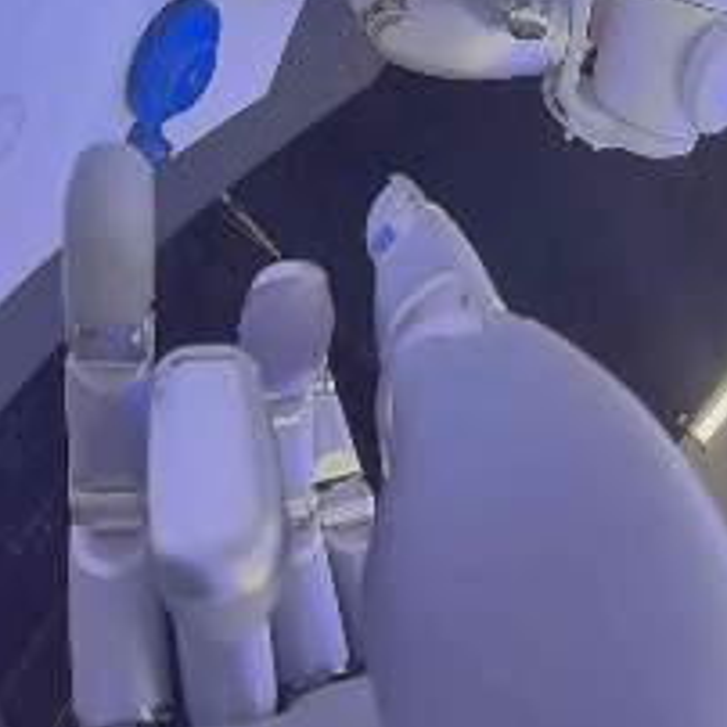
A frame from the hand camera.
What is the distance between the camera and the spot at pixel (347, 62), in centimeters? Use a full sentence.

The spot at pixel (347, 62) is at a depth of 57.3 cm.

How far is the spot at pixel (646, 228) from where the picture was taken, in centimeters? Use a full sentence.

The distance from the camera to the spot at pixel (646, 228) is 98.2 cm.

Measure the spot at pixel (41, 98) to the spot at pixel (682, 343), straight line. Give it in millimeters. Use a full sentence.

The straight-line distance between the spot at pixel (41, 98) and the spot at pixel (682, 343) is 1294 mm.

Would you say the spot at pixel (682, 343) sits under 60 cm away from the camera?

No

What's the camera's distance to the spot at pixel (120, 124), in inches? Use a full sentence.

The range from the camera to the spot at pixel (120, 124) is 9.5 in.

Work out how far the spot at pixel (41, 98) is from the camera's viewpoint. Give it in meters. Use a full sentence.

The estimated depth of the spot at pixel (41, 98) from the camera is 0.172 m.

